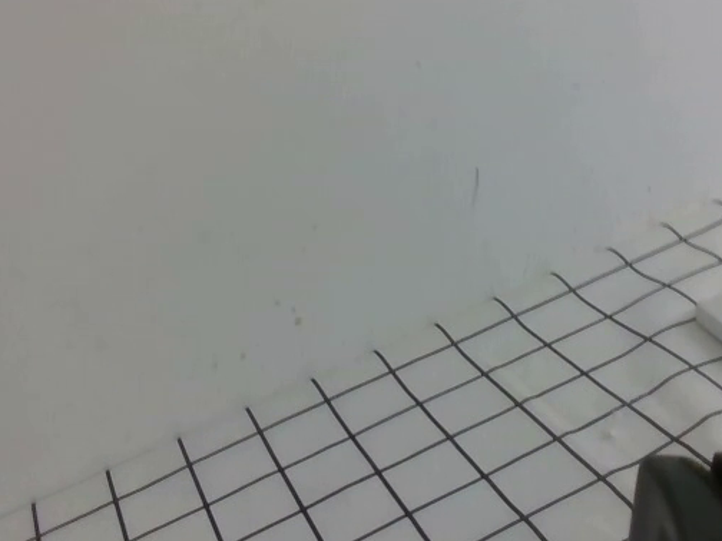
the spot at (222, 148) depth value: 0.502 metres
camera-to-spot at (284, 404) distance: 0.611 metres
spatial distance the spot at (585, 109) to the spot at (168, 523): 0.392 metres
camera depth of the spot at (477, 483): 0.504 metres
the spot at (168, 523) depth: 0.538 metres
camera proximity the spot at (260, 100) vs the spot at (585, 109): the spot at (260, 100)
